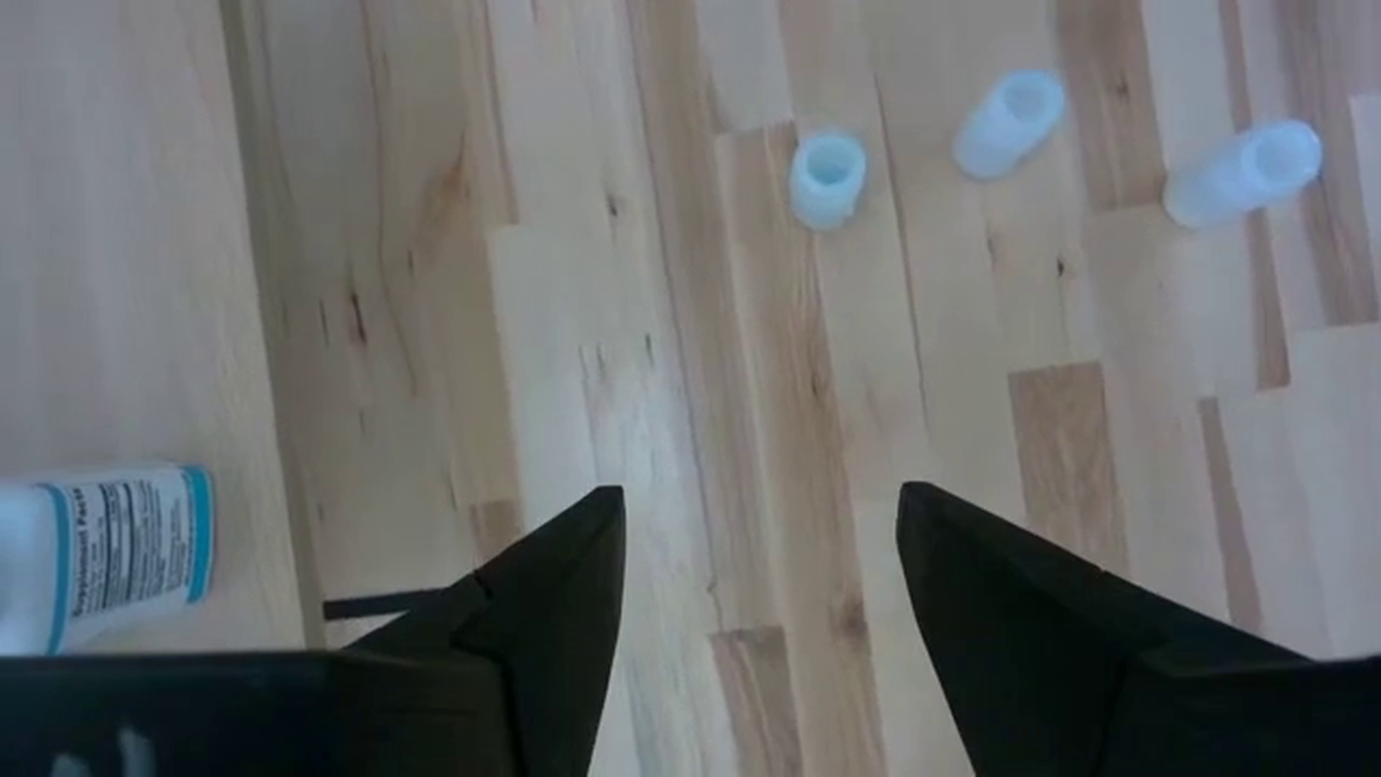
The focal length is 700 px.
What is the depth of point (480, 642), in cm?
6.0
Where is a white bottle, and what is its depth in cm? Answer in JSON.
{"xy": [108, 529], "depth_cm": 20.3}
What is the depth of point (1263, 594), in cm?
34.6
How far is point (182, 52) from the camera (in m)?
0.244
